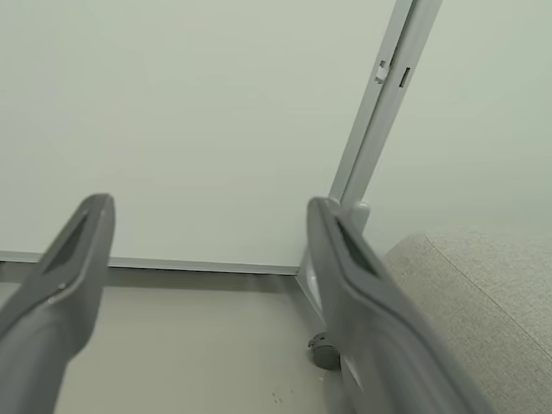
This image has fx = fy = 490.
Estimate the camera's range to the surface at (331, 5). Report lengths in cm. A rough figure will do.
76 centimeters
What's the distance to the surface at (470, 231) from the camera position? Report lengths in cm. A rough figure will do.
70 centimeters
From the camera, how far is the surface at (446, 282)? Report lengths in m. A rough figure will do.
0.61 meters
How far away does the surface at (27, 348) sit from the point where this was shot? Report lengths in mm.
67 millimeters
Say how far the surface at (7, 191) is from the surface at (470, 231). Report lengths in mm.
683 millimeters
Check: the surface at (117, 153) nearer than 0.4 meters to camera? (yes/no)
no
